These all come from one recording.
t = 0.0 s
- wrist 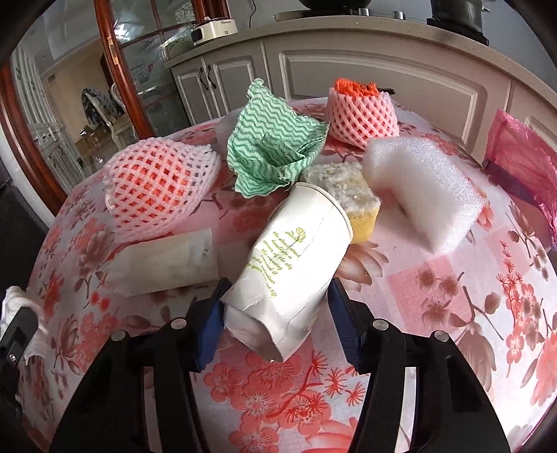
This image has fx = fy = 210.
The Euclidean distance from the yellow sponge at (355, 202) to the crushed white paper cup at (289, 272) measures 7 cm.
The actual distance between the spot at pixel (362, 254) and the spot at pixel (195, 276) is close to 12 cm.
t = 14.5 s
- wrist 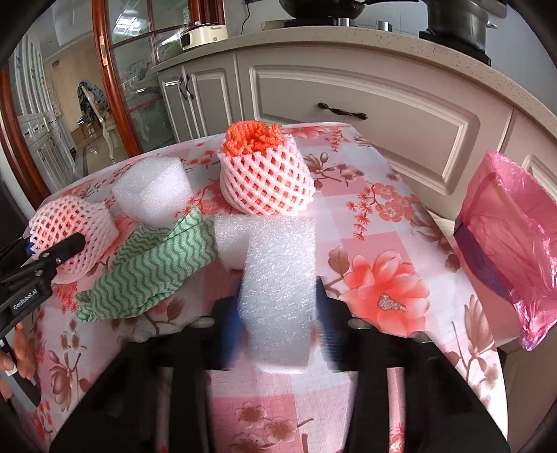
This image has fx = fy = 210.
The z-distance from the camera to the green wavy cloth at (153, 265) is 13 cm.
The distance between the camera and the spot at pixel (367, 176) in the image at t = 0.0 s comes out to 16 cm.
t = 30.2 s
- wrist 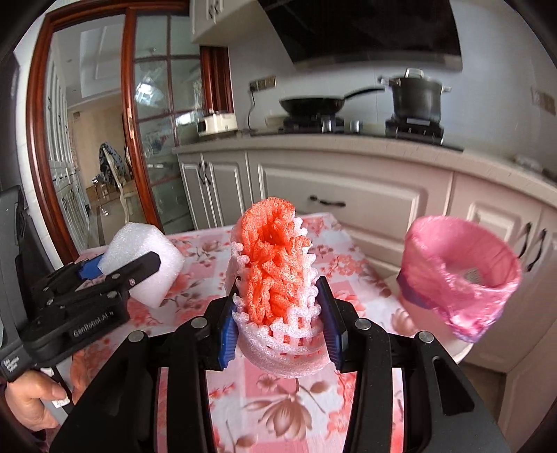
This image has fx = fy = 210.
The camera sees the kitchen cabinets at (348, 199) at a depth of 63 cm.
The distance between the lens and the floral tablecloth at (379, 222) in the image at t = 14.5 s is 19 cm.
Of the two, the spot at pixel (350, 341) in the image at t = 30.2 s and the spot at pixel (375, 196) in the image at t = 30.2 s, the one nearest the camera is the spot at pixel (350, 341) in the image at t = 30.2 s.
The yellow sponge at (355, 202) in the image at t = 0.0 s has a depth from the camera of 14 cm.
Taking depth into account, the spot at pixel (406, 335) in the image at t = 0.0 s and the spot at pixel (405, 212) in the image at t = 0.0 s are 12 cm apart.
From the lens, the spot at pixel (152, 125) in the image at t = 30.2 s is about 126 cm away.
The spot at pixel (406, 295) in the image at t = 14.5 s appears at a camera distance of 14 cm.
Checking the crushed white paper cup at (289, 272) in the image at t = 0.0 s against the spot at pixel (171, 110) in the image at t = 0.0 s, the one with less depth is the crushed white paper cup at (289, 272) in the image at t = 0.0 s.
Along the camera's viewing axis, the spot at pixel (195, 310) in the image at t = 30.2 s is 31 cm out.
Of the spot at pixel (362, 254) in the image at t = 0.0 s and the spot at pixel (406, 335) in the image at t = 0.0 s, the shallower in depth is the spot at pixel (406, 335) in the image at t = 0.0 s.
